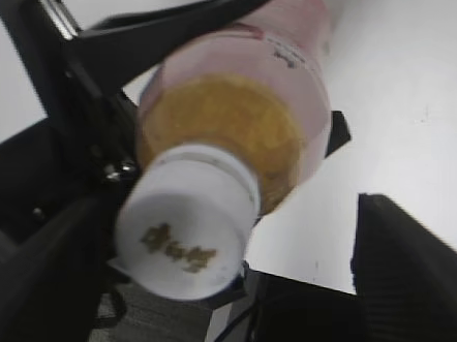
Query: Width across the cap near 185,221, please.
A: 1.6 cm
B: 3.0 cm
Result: B
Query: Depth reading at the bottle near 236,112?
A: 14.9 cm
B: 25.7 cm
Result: A
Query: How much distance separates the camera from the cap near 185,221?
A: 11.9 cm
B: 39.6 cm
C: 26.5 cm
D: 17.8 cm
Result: A
